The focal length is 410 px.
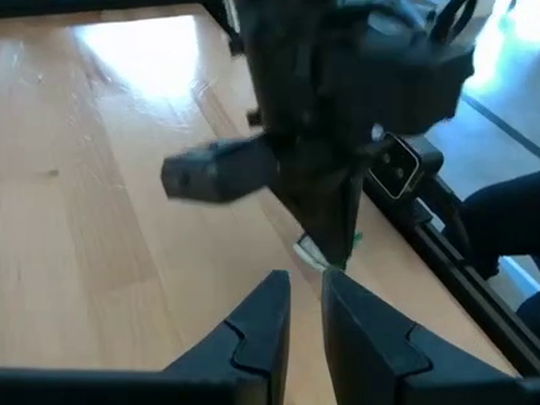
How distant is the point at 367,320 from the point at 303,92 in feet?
0.524

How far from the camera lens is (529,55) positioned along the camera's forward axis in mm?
2900

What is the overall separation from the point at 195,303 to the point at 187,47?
0.366m

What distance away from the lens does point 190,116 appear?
0.418 meters

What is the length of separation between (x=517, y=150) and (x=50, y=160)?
88.47 inches

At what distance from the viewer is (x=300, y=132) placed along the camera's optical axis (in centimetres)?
22.3

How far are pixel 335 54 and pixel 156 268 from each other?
0.182m

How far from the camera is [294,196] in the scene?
0.237 m

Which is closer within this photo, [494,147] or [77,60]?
[77,60]

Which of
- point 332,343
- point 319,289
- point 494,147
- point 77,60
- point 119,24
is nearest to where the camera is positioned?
point 332,343

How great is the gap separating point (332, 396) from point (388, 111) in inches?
6.40

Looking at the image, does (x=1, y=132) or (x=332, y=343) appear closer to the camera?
(x=332, y=343)

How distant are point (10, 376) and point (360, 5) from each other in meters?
0.209

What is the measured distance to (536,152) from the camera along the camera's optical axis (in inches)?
82.08

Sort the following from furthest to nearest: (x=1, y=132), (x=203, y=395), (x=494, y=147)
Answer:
(x=494, y=147)
(x=1, y=132)
(x=203, y=395)

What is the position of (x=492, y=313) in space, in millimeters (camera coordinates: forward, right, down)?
(288, 154, 77)

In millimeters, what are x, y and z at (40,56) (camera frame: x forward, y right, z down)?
(465, -263, -166)

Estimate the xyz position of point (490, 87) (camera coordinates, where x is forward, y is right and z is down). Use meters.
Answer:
(2.498, 1.300, -0.676)

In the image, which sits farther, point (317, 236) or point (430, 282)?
point (430, 282)

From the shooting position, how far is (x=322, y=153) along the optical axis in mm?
227

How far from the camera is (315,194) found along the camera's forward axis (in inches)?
9.37

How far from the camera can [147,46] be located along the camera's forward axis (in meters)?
0.511

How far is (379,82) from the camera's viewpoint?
0.628 ft
